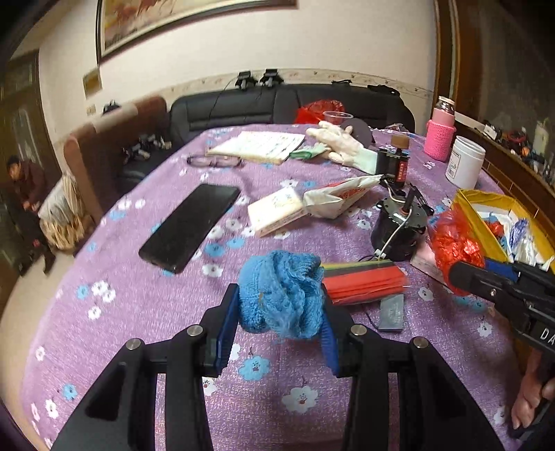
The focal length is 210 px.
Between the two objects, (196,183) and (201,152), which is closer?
(196,183)

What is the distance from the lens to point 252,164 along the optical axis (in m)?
0.40

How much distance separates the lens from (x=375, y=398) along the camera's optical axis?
0.142 ft

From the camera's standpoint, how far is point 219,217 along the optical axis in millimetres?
276

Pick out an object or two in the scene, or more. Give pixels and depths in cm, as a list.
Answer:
- black phone (191,226): 26.4 cm
- crumpled blue knitted cloth (283,291): 9.4 cm
- white glove (343,144): 39.6 cm
- booklet (257,146): 48.6 cm

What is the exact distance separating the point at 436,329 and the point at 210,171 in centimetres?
43.1

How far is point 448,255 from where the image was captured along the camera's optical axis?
0.12 m

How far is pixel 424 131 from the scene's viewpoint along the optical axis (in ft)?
4.81

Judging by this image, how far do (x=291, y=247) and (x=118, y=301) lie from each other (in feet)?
0.69

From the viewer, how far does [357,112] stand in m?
1.26

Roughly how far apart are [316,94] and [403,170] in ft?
4.20

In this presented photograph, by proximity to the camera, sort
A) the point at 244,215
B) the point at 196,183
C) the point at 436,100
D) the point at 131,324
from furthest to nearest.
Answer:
the point at 436,100 > the point at 196,183 > the point at 244,215 > the point at 131,324

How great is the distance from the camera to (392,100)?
1.19 m

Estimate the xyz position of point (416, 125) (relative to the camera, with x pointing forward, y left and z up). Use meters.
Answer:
(1.449, -1.277, 0.991)

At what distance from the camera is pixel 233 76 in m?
1.33

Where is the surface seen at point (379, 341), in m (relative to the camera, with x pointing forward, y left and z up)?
(0.068, -0.040, -0.042)

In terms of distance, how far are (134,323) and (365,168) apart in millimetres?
434

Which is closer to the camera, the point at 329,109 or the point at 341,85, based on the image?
the point at 329,109
